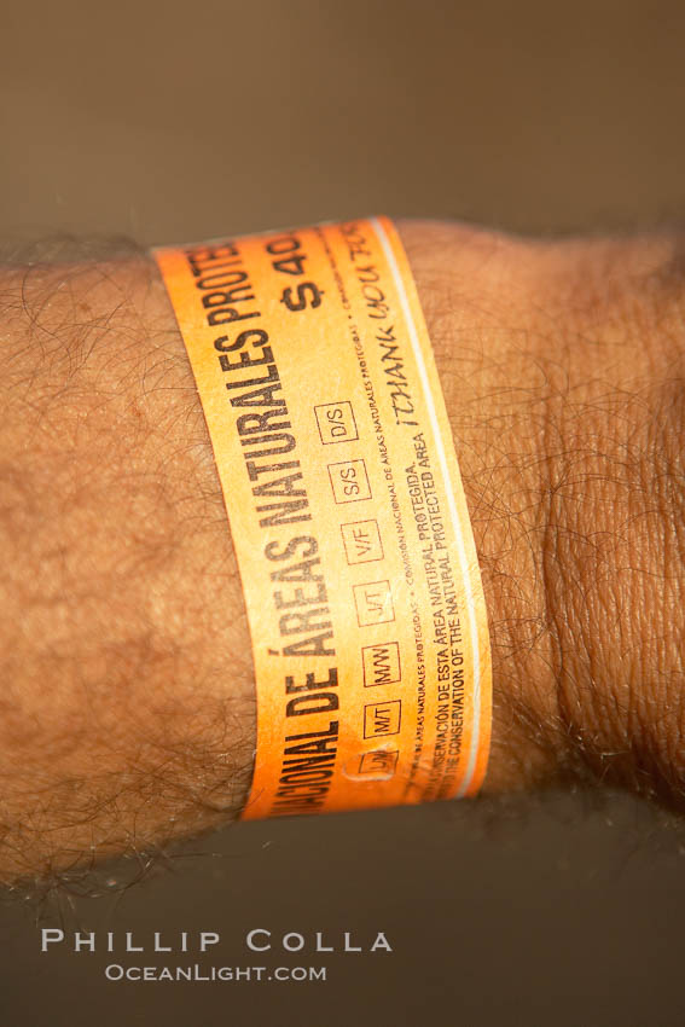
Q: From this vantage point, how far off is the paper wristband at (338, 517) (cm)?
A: Around 16 cm.
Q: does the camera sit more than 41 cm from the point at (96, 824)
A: no
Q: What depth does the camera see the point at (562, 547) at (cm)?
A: About 17 cm.
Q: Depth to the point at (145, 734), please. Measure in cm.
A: That's 16 cm.
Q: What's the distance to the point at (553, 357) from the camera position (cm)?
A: Maybe 18 cm.
